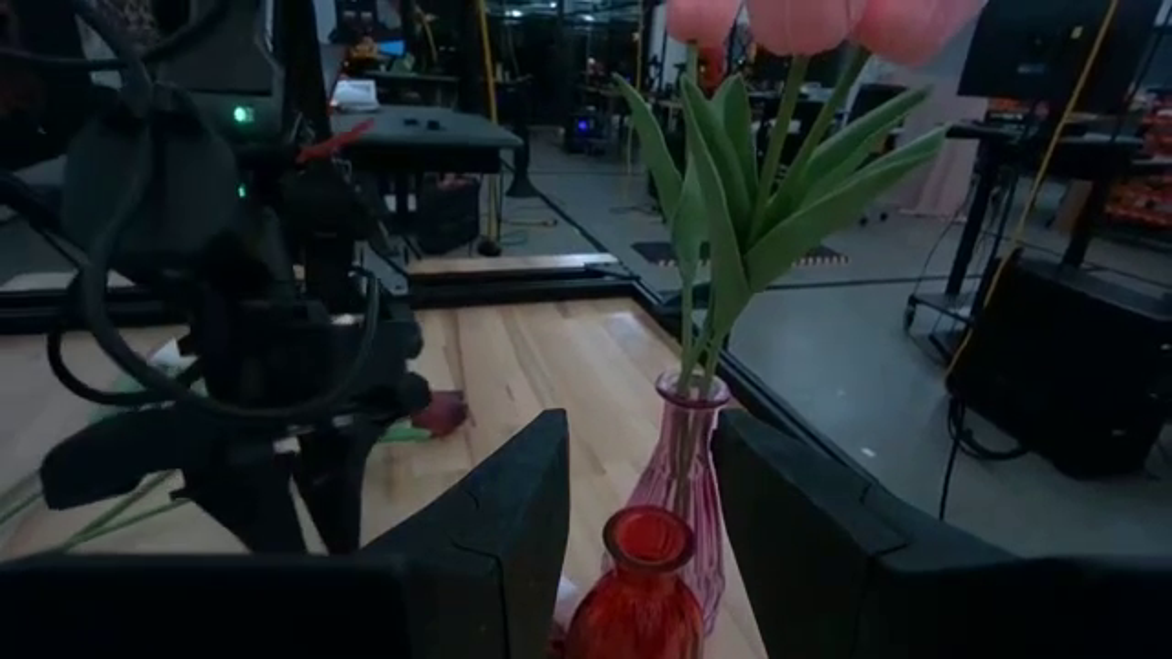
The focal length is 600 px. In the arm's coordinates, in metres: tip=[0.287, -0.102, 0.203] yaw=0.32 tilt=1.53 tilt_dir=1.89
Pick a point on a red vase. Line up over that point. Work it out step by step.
Red vase: at (632, 595)
Where the gripper would land: below the image
Offset right in the image ≈ 0.014 m
Offset up in the image ≈ 0.083 m
Image right, in the arm's axes = (cos(yaw), sin(yaw)) = (cos(0.32), sin(0.32)) = (0.949, 0.315)
Image up, in the arm's axes = (-sin(yaw), cos(yaw)) = (-0.315, 0.949)
Move = offset right · image right + offset up · image up = 0.014 · (0.949, 0.315) + 0.083 · (-0.315, 0.949) = (-0.013, 0.083) m
Target = tip + move = (0.287, -0.102) + (-0.013, 0.083) = (0.274, -0.019) m
Length of the move = √((-0.013)² + 0.083²) = 0.084 m
Lined up before moving (within 0.02 m)? 0.084 ≥ 0.02, so no
